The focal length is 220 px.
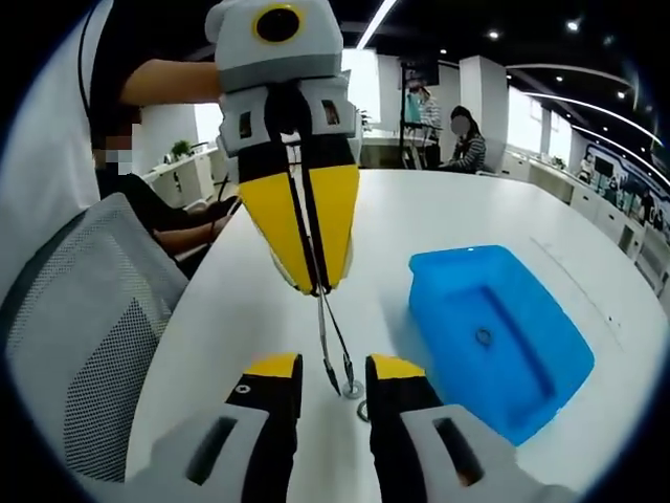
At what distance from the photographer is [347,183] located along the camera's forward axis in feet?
0.271

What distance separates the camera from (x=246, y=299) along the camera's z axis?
0.709 ft

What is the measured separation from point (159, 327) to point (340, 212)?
26.0 centimetres

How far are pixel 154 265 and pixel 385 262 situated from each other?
288mm

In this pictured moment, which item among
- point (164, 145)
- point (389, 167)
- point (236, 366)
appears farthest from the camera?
point (164, 145)

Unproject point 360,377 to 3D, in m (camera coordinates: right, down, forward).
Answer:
(0.018, 0.090, 0.146)

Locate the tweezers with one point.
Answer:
(324, 334)

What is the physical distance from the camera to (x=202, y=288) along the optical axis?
229 mm

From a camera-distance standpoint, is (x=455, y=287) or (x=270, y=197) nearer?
(x=270, y=197)

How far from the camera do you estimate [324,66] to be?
98mm

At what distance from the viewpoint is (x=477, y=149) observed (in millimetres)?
1499

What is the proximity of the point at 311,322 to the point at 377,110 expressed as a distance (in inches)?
176.75

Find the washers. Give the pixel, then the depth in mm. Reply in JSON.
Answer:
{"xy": [353, 391], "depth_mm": 137}

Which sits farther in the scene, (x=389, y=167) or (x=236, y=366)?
(x=389, y=167)

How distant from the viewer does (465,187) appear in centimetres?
52.8

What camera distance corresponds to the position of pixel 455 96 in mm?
3176

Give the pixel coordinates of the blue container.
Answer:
(523,412)

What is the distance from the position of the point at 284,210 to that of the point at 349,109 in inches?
2.78

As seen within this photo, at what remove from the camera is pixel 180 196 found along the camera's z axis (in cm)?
279.5

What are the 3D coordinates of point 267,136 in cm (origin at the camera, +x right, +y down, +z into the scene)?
(-3.2, -5.5, 8.8)
